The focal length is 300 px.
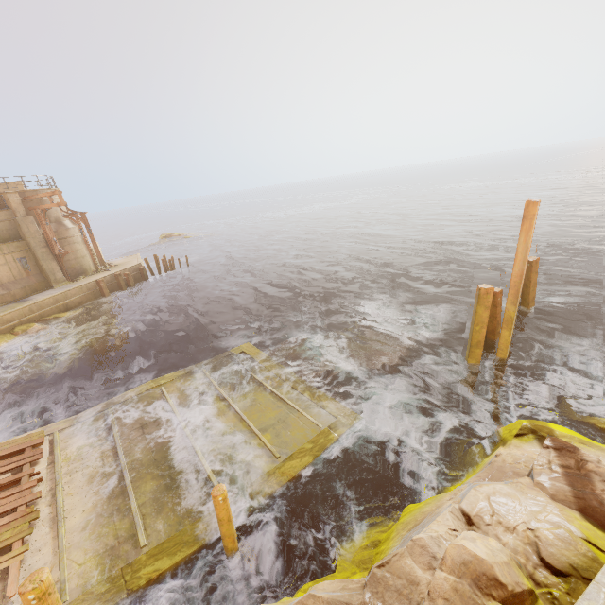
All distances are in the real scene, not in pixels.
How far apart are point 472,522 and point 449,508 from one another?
36cm

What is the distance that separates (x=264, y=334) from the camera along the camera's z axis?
54.0 ft

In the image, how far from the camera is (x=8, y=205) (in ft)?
69.3

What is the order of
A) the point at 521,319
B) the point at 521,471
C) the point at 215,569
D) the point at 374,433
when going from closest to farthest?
the point at 521,471 < the point at 215,569 < the point at 374,433 < the point at 521,319

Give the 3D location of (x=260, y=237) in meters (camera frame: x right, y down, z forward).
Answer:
(-6.54, -10.06, 47.00)

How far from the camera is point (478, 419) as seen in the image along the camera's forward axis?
9234mm

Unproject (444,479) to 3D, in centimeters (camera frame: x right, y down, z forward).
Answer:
(344, 429, 732)

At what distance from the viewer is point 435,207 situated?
2013 inches

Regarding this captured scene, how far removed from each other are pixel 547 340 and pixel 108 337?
22.0m

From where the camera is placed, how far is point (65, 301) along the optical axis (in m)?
21.6

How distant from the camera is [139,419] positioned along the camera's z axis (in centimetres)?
992

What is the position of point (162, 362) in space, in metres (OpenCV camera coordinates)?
(-7.03, 3.00, 15.14)

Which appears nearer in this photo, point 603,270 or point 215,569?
point 215,569

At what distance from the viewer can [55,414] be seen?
1198 cm

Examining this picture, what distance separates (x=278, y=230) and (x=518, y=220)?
1326 inches

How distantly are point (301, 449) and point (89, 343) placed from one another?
1488 centimetres

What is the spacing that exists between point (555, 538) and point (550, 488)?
1.02 m

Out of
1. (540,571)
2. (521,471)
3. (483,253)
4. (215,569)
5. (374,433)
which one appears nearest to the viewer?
(540,571)

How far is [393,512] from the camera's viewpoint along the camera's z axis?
259 inches

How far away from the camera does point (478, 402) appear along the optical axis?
9.87 metres

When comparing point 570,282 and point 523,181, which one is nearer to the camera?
point 570,282

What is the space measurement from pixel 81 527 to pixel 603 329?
739 inches
